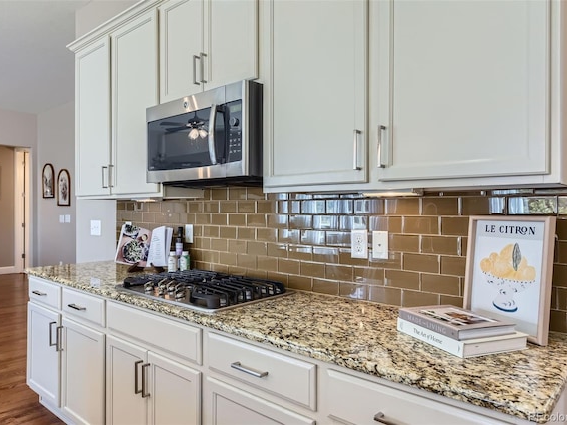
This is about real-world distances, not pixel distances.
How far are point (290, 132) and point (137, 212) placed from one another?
1644 mm

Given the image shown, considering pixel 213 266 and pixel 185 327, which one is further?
pixel 213 266

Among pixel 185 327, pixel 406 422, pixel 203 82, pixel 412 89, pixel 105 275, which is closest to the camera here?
pixel 406 422

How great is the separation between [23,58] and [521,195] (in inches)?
185

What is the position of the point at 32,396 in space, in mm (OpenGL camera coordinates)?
(-1672, -1226, -2735)

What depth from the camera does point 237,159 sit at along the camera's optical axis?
171 cm

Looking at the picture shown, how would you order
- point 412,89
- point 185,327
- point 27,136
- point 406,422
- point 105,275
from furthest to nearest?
point 27,136 → point 105,275 → point 185,327 → point 412,89 → point 406,422

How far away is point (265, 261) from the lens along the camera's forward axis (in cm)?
210

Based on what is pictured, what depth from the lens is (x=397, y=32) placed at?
1.35 m

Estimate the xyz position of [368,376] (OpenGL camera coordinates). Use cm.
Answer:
(22, -42, -108)

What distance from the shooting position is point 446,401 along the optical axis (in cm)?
96

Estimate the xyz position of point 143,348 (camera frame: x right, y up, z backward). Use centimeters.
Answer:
(-59, -58, -175)

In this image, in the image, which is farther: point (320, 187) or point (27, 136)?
point (27, 136)

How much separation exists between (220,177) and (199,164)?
0.52 feet

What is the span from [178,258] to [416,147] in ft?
5.27

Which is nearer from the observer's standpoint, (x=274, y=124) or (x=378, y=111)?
(x=378, y=111)

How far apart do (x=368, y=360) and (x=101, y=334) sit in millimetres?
1442

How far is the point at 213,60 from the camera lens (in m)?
1.89

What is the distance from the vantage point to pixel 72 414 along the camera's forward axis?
2213 millimetres

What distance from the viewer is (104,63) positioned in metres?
2.51

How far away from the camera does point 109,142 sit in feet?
8.15

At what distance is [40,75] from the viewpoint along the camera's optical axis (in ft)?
15.6

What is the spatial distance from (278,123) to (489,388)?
1.15 m
